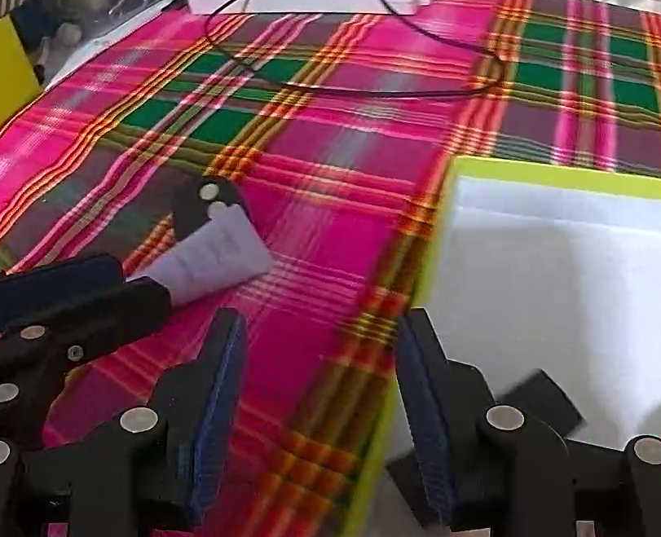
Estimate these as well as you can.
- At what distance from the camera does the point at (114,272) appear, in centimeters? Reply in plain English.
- From the viewpoint of this photo, the point at (114,272) is 17.5 centimeters away.
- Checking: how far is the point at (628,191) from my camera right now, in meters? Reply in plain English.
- In camera coordinates, the point at (628,191) has a depth of 0.206 meters.
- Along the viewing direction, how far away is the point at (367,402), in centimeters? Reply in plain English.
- Seen from the camera, the point at (367,402) lies at a depth of 19.5 centimeters.
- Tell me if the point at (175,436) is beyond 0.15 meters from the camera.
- No.
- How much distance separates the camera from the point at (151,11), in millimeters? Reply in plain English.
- Seen from the camera, the point at (151,11) lies at a depth of 527 millimeters.
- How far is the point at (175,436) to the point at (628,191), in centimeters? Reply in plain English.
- The point at (175,436) and the point at (628,191) sit about 21.8 centimeters from each other.
